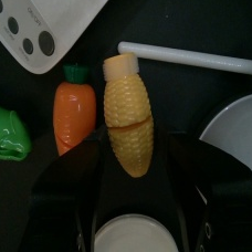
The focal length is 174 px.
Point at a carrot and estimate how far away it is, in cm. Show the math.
Position in the image: (74, 118)
Opposite edges: (53, 110), (95, 110)
Apparent size = 95 - 53 = 42 px
Actual size ≈ 3.3 cm
Distance from the camera = focal length × actual size / apparent size = 174 × 3.3 / 42 = 13.7 cm
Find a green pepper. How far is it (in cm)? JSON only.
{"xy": [3, 132], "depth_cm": 15.4}
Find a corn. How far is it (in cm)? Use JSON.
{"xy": [128, 113], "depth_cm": 13.0}
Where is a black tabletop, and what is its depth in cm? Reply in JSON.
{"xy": [225, 13], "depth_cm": 14.8}
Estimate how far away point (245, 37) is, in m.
0.150
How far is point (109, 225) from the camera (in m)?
0.185
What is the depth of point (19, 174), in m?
0.184
